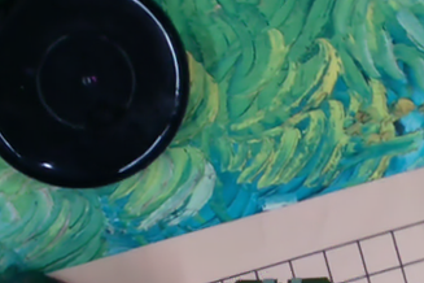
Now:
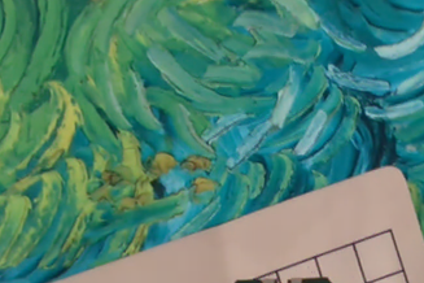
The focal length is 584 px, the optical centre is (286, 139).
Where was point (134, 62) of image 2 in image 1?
[385, 23]
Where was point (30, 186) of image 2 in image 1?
[300, 120]
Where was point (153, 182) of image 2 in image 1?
[395, 122]
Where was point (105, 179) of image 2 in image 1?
[357, 118]
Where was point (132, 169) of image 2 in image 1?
[379, 110]
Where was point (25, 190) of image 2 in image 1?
[296, 123]
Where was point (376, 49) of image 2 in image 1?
out of view
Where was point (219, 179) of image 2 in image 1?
out of view
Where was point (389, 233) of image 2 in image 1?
out of view
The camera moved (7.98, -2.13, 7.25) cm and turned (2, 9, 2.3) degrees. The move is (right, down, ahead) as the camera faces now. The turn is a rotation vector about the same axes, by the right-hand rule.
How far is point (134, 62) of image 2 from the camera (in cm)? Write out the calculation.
In image 1: (385, 23)
Lens distortion: small
With the camera's turn undone = (385, 23) rotated by (-2, -9, -2.3) degrees = (288, 44)
Shift in x = 288 − 134 = 154 px
Pixels from centre = 288 − 286 = 2 px
Depth = (focal length × move right − pixels from centre × move ahead) / shift = (584 × 7.98 − 2 × 7.25) / 154 = (4660.32 − 14.5) / 154 = 4645.82 / 154 = 30.2 cm
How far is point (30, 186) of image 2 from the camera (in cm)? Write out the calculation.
In image 1: (300, 120)
Lens distortion: small
With the camera's turn undone = (300, 120) rotated by (-2, -9, -2.3) degrees = (207, 142)
Shift in x = 207 − 30 = 177 px
Pixels from centre = 207 − 286 = -79 px
Depth = (focal length × move right − pixels from centre × move ahead) / shift = (584 × 7.98 − (-79) × 7.25) / 177 = (4660.32 − (-572.75)) / 177 = 5233.07 / 177 = 29.6 cm
